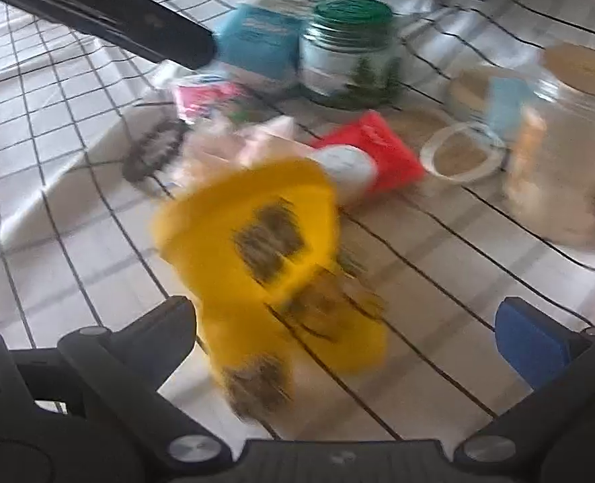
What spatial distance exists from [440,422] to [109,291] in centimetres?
18.9

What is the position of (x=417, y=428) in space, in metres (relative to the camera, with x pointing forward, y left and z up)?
(0.215, -0.053, -0.087)

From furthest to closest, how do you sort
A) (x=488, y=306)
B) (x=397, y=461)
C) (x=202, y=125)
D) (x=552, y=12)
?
(x=552, y=12) → (x=202, y=125) → (x=488, y=306) → (x=397, y=461)

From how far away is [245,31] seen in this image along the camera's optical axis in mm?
373

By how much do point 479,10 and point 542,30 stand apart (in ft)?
0.225

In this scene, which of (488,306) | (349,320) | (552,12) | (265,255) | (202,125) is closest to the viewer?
(265,255)

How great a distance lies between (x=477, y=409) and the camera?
21.9cm

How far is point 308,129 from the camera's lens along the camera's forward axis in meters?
0.378

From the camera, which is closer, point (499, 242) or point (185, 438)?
point (185, 438)

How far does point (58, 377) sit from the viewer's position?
0.081 meters

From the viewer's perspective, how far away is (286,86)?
0.380m

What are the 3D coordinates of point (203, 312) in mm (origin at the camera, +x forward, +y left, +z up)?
(223, 42, -32)

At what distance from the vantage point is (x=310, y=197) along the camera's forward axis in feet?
0.744

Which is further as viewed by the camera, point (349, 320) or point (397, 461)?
point (349, 320)

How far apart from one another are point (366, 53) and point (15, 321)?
292 mm

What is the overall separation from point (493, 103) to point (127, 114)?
0.916 feet

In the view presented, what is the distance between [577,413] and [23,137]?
1.459 feet

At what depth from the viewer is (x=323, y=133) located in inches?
14.66

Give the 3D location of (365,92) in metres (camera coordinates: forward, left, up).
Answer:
(0.353, -0.049, 0.108)

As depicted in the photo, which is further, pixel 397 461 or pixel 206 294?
pixel 206 294

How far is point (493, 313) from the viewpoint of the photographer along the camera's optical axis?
258mm

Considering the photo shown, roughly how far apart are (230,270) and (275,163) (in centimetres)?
4.9

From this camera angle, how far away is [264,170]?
20.9cm
